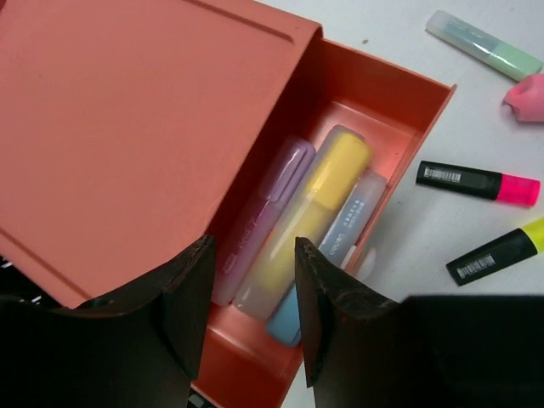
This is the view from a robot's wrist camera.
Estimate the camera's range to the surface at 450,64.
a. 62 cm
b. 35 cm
b
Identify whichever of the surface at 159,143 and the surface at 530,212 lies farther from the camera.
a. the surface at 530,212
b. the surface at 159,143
a
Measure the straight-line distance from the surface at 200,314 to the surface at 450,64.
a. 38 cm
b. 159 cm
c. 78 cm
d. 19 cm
a
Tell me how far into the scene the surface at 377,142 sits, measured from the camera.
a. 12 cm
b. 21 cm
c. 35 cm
b
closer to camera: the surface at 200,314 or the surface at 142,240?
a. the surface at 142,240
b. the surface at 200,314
b
